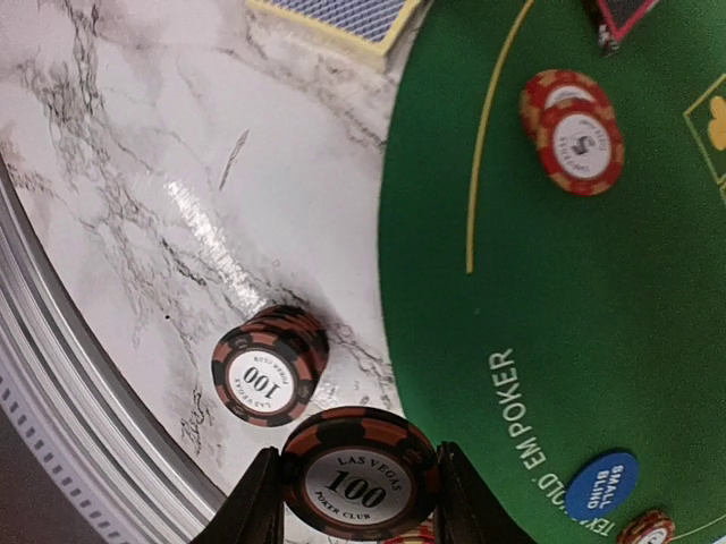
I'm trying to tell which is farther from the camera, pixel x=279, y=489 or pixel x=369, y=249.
Pixel x=369, y=249.
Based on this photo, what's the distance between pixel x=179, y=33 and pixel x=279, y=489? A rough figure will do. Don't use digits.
Nineteen centimetres.
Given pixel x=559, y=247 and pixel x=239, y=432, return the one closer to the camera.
Pixel x=559, y=247.
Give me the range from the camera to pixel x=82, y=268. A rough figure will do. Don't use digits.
Seventeen centimetres.
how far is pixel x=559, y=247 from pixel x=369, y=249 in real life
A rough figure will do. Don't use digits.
Eight centimetres.
